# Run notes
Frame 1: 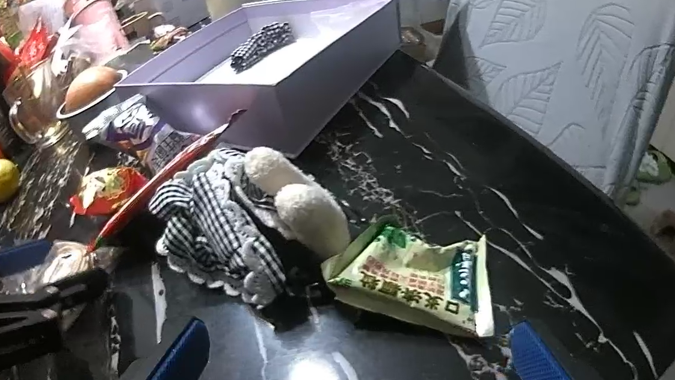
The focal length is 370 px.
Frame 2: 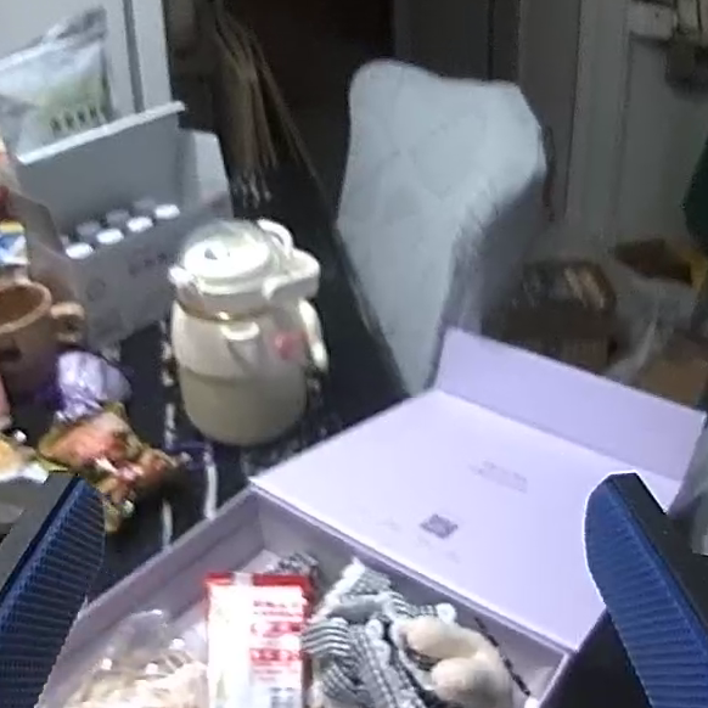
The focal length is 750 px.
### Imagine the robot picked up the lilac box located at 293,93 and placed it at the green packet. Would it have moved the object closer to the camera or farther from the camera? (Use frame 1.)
closer

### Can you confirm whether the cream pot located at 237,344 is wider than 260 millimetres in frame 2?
no

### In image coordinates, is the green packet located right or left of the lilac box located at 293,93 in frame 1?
right

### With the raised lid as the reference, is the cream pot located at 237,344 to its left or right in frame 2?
left

